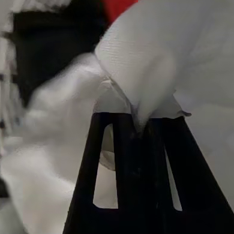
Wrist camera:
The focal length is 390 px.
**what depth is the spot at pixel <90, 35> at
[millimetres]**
The camera is 309 millimetres from the spot at pixel <90, 35>.

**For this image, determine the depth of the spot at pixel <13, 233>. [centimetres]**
Depth: 46.2 centimetres.

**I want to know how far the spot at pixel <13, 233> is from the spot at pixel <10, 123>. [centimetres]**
About 17.6 centimetres apart.

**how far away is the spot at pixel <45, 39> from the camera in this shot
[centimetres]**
About 31.0 centimetres from the camera.

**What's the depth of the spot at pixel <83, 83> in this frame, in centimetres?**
Looks like 23.0 centimetres.

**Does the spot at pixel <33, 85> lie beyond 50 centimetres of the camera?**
No

